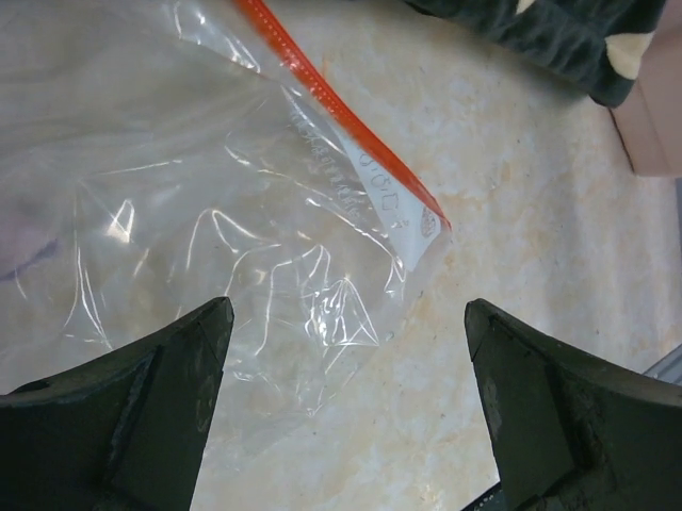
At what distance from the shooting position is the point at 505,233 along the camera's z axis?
383 mm

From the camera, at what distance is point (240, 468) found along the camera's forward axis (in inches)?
9.39

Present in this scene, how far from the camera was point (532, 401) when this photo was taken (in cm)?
9.6

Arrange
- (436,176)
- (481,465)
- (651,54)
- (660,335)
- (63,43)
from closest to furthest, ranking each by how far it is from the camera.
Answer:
(63,43) < (436,176) < (481,465) < (651,54) < (660,335)

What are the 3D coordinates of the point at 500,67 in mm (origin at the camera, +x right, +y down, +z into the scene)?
(143, -175, 383)

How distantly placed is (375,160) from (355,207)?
0.119ft

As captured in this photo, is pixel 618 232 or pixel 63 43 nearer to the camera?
pixel 63 43

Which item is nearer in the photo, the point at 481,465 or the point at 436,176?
the point at 436,176

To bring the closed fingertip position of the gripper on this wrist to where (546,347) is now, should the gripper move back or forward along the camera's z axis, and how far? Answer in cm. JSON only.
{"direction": "back", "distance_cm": 5.1}

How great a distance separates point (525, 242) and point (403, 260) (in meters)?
0.172

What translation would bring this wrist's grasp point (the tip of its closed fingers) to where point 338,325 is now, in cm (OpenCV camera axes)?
(-0.6, 2.7, 12.9)

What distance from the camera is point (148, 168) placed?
0.213m

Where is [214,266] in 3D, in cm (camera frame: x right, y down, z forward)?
(-7.3, 0.6, 23.2)

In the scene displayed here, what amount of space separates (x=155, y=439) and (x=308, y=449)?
191mm

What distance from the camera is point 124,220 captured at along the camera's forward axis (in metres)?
0.206

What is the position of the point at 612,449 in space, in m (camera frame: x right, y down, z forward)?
(0.043, 0.031, 0.066)

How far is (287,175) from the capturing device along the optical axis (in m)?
0.258

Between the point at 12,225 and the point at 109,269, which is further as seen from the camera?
the point at 109,269

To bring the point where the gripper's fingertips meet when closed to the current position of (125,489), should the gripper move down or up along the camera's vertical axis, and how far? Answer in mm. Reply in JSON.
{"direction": "down", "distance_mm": 26}

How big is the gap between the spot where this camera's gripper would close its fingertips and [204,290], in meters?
0.112

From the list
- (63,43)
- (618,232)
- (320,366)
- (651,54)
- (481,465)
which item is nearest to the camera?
(63,43)

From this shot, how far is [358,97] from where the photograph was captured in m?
0.290

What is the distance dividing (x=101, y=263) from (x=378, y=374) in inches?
7.45

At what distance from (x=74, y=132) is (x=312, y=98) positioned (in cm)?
13.7

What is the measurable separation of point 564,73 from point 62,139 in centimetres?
37.4

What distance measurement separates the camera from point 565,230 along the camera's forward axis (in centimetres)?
44.3

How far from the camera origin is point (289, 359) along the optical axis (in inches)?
10.13
